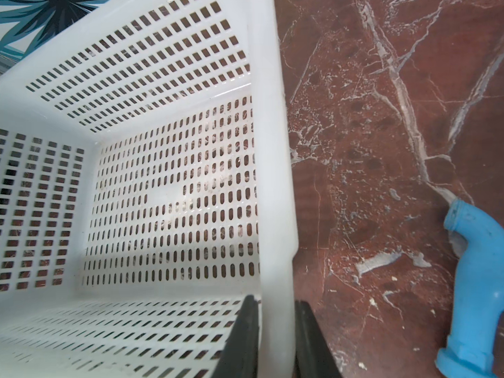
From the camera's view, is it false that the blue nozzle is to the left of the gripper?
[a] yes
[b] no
[a]
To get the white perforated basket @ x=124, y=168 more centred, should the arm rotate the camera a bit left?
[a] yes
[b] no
[a]
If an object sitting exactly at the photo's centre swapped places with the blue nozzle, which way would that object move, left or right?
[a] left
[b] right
[b]
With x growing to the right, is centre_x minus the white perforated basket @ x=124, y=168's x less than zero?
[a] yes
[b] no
[b]
